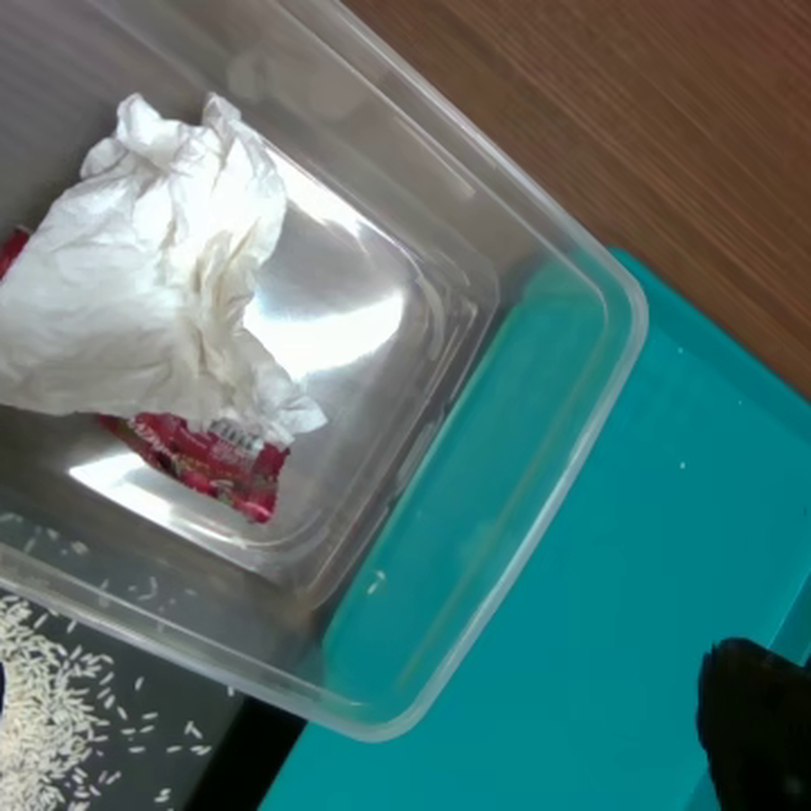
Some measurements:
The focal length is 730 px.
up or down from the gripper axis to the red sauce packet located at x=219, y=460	Down
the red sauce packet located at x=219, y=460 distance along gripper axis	17 centimetres
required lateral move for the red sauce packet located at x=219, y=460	Left
